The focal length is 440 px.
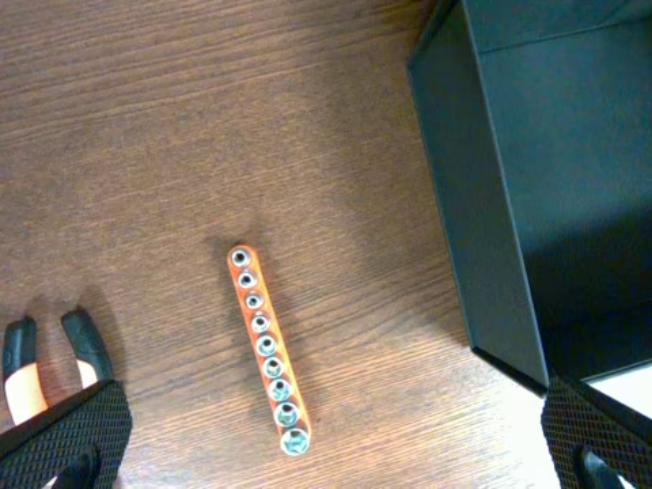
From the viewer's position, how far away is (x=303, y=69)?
26.3 centimetres

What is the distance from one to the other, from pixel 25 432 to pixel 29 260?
22.5cm

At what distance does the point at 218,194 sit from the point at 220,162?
1.9 centimetres

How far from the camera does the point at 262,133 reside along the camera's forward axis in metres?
0.263

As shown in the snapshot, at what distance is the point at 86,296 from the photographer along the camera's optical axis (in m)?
0.258

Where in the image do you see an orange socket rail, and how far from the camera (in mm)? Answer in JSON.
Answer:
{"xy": [266, 349], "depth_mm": 245}

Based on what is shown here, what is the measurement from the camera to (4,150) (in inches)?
10.08

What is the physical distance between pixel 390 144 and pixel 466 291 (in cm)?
9.9

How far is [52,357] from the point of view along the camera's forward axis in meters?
0.258

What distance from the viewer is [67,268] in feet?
0.846

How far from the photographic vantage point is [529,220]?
269 mm

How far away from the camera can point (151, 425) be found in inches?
10.26

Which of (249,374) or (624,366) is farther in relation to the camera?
(249,374)

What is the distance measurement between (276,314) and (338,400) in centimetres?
6.4

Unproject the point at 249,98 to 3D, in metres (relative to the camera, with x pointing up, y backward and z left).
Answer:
(0.086, -0.262, 0.045)

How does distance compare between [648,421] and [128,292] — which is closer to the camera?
[648,421]

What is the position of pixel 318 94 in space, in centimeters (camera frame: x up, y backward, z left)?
(9.0, -26.4, 0.4)

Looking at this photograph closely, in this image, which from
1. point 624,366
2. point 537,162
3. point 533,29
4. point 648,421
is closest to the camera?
point 648,421
